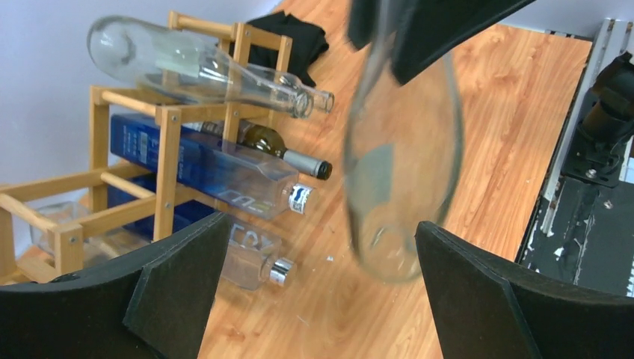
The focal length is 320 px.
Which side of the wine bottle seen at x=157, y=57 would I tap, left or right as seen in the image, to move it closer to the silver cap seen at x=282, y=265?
Left

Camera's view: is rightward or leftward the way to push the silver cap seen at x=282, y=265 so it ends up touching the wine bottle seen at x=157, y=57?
Leftward

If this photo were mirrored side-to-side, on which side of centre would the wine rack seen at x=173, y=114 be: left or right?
Right

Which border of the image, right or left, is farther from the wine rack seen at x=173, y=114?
Right

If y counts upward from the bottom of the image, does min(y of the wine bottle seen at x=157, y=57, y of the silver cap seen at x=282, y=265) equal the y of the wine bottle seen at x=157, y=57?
No

